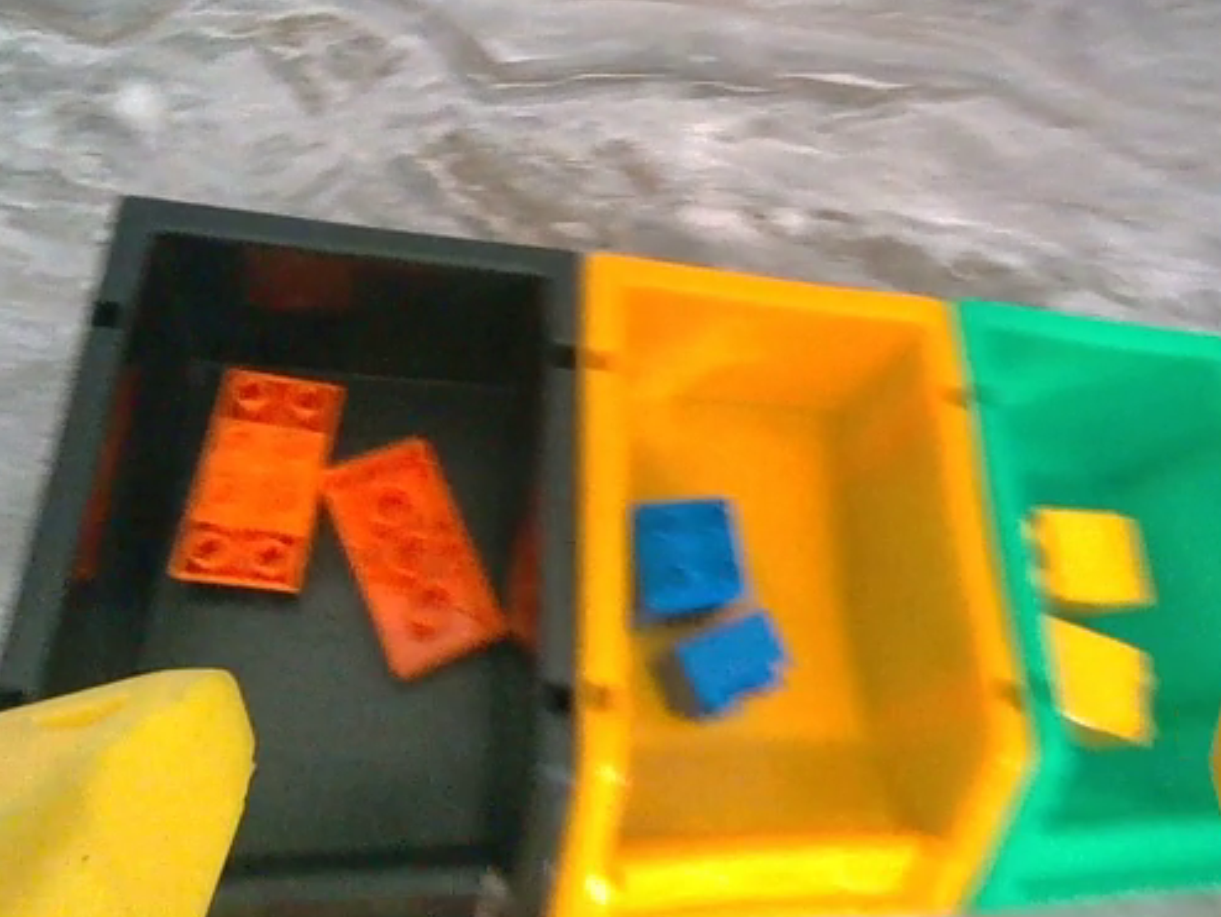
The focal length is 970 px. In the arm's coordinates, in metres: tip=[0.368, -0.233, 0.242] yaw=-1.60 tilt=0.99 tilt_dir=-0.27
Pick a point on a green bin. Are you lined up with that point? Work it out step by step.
Green bin: at (1125, 399)
Where the gripper would land, going straight down: (472, 835)
Gap right in the picture: about 0.218 m
Gap up in the picture: about 0.149 m
Picture right, in the arm's axes = (cos(yaw), sin(yaw)) = (cos(-1.60), sin(-1.60)) = (-0.029, -1.000)
Picture up, in the arm's axes = (-sin(yaw), cos(yaw)) = (1.000, -0.029)
Move = gap right * picture right + gap up * picture up = 0.218 * (-0.029, -1.000) + 0.149 * (1.000, -0.029) = (0.143, -0.222) m
Goal = tip + move = (0.368, -0.233) + (0.143, -0.222) = (0.511, -0.455) m
Length of the move = sqrt(0.143^2 + (-0.222)^2) = 0.264 m
Lined up (within 0.02 m)? 0.264 >= 0.02, so no
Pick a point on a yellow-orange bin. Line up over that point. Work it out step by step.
Yellow-orange bin: at (767, 325)
Where the gripper would land, going straight down: (472, 835)
Gap right in the picture: about 0.067 m
Gap up in the picture: about 0.144 m
Picture right, in the arm's axes = (cos(yaw), sin(yaw)) = (cos(-1.60), sin(-1.60)) = (-0.029, -1.000)
Picture up, in the arm's axes = (-sin(yaw), cos(yaw)) = (1.000, -0.029)
Move = gap right * picture right + gap up * picture up = 0.067 * (-0.029, -1.000) + 0.144 * (1.000, -0.029) = (0.142, -0.071) m
Goal = tip + move = (0.368, -0.233) + (0.142, -0.071) = (0.510, -0.304) m
Length of the move = sqrt(0.142^2 + (-0.071)^2) = 0.159 m
Lined up before moving (within 0.02 m)? 0.159 >= 0.02, so no
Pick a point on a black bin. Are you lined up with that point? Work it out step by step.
Black bin: at (137, 263)
Where the gripper would land, going straight down: (472, 835)
Gap right in the picture: about -0.105 m
Gap up in the picture: about 0.122 m
Picture right, in the arm's axes = (cos(yaw), sin(yaw)) = (cos(-1.60), sin(-1.60)) = (-0.029, -1.000)
Picture up, in the arm's axes = (-sin(yaw), cos(yaw)) = (1.000, -0.029)
Move = gap right * picture right + gap up * picture up = -0.105 * (-0.029, -1.000) + 0.122 * (1.000, -0.029) = (0.125, 0.101) m
Goal = tip + move = (0.368, -0.233) + (0.125, 0.101) = (0.493, -0.132) m
Length of the move = sqrt(0.125^2 + 0.101^2) = 0.161 m
Lined up (within 0.02 m)? 0.161 >= 0.02, so no
